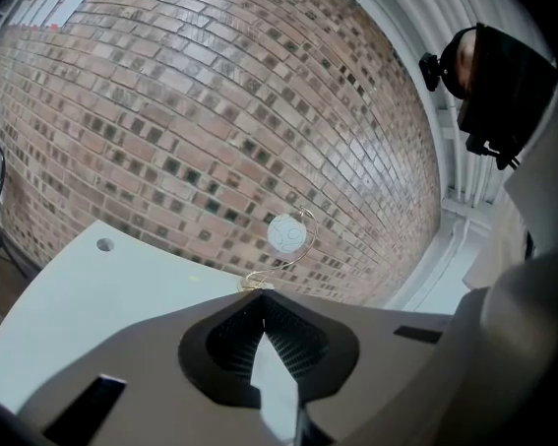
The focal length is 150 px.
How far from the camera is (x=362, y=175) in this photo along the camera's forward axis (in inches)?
28.17

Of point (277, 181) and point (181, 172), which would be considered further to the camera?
point (277, 181)

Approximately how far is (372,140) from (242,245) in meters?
0.832

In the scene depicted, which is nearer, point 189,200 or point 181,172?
point 181,172

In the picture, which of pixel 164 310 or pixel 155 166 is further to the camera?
pixel 155 166

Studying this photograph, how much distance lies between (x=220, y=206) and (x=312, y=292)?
0.862m

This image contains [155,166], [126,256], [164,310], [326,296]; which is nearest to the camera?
[164,310]

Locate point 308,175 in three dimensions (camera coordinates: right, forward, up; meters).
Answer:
(0.125, 0.595, 0.195)

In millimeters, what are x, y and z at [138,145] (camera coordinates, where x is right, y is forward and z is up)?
(-447, 315, 247)

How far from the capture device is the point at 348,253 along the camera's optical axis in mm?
953

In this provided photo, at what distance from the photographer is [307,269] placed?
2.797 feet

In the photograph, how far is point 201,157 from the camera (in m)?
0.417

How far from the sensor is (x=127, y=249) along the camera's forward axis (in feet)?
1.098

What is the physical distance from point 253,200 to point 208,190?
0.171m

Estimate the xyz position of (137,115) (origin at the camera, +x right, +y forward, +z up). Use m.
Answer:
(-0.440, 0.273, 0.337)

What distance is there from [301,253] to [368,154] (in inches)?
24.69

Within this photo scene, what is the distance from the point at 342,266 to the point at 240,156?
3.105 ft

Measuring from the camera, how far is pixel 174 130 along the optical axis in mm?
348

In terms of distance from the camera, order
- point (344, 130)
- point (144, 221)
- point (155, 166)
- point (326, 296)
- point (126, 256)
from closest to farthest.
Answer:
point (126, 256), point (155, 166), point (144, 221), point (344, 130), point (326, 296)

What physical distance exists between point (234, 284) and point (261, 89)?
2.440ft

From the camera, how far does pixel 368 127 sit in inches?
23.97

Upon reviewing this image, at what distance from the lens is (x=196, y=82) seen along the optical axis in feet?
0.999

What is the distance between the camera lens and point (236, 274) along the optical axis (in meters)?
0.676
